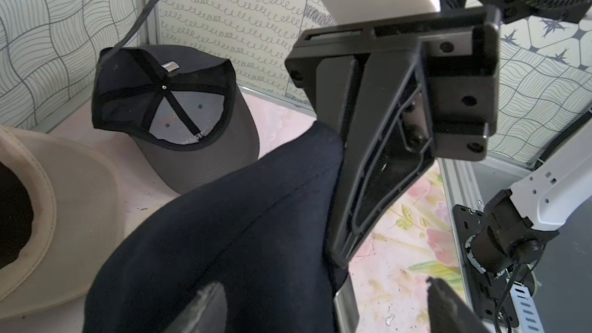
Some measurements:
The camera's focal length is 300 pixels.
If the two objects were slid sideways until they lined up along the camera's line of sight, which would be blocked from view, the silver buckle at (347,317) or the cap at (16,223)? the cap
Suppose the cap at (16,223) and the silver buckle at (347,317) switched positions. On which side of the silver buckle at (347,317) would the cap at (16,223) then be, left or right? right
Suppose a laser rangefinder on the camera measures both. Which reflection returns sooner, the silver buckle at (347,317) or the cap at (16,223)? the silver buckle
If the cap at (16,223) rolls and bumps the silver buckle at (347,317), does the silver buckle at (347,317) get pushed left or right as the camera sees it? right
